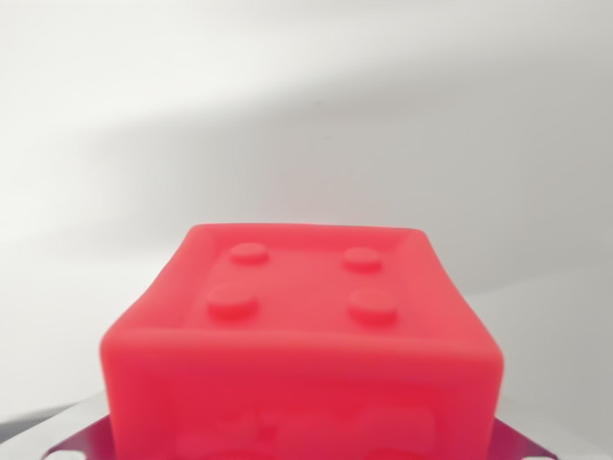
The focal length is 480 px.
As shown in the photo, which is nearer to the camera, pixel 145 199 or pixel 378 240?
pixel 378 240

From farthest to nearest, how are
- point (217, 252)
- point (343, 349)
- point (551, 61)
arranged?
1. point (551, 61)
2. point (217, 252)
3. point (343, 349)

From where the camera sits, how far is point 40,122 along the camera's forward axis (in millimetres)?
158

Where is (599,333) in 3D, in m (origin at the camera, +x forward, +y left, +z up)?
(0.178, -0.104, -0.037)

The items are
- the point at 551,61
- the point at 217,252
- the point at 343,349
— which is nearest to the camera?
the point at 343,349

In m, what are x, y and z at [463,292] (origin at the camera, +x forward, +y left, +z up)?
(0.174, -0.053, -0.022)

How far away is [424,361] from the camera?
2.67 inches

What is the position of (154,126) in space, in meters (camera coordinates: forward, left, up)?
(0.158, 0.052, 0.034)

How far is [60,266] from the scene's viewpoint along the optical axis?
17.1 centimetres

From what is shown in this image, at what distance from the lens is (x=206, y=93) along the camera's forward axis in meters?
0.155

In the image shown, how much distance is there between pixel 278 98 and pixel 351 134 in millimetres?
26

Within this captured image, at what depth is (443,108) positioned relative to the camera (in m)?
0.157

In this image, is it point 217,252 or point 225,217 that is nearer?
point 217,252

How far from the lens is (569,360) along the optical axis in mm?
181

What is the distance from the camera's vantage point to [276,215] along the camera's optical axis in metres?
0.166

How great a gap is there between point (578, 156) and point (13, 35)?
0.603 feet

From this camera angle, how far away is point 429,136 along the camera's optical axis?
0.159 meters

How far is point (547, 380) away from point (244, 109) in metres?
0.148

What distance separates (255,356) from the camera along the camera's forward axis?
67 mm

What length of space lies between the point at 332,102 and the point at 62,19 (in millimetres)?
86

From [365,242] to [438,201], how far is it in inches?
2.81

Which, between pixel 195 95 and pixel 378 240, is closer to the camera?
pixel 378 240

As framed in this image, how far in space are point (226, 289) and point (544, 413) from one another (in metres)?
0.163
